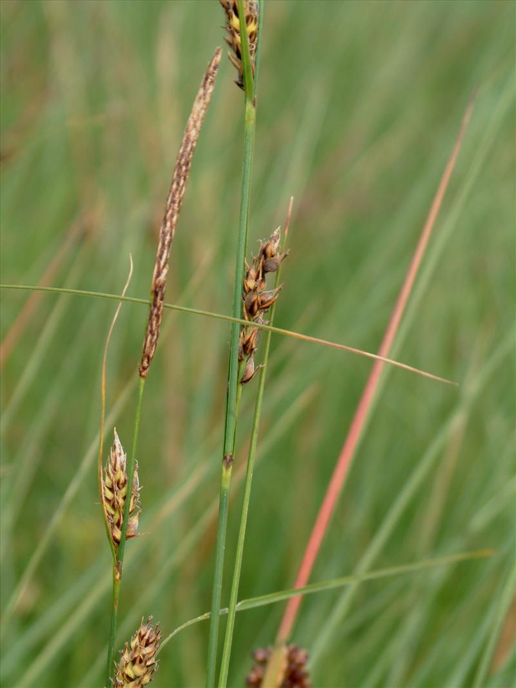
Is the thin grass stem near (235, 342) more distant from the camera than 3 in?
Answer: Yes
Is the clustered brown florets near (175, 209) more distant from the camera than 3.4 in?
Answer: Yes
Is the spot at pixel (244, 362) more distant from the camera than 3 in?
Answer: Yes
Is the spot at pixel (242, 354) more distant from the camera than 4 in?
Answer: Yes
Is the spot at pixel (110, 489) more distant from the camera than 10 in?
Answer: No
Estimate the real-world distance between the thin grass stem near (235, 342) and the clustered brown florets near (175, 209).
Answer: 17 mm
